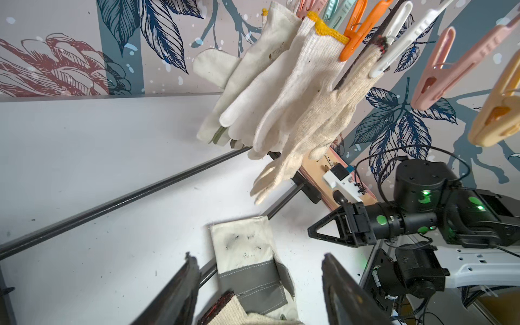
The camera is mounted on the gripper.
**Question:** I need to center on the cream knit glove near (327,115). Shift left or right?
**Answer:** right

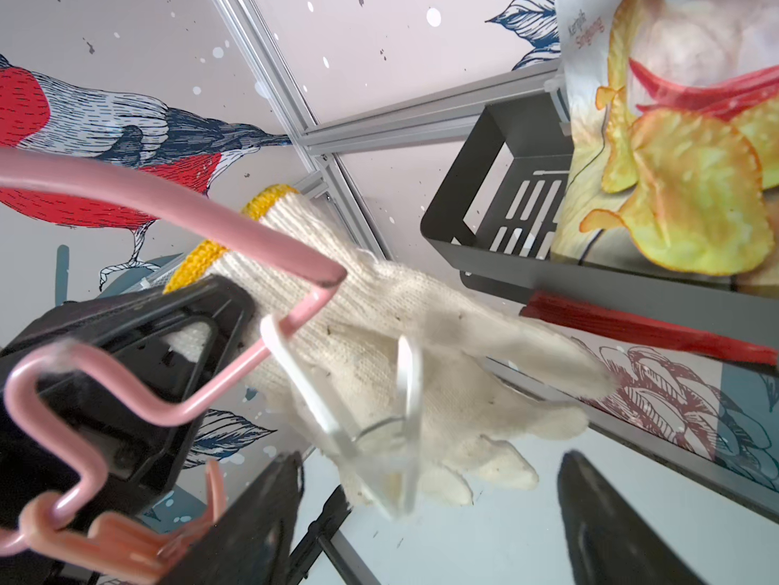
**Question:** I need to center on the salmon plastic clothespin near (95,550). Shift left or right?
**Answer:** left

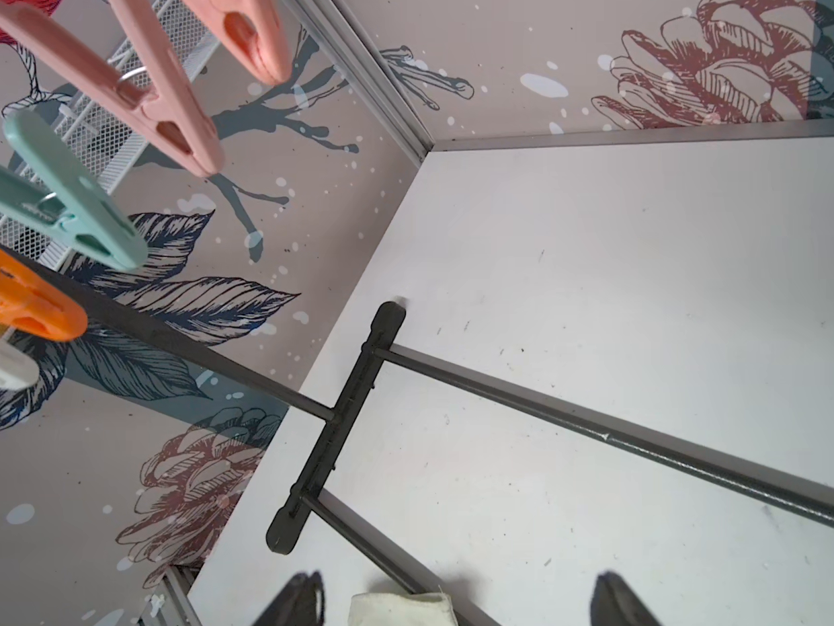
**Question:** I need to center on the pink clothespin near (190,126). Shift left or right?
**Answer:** left

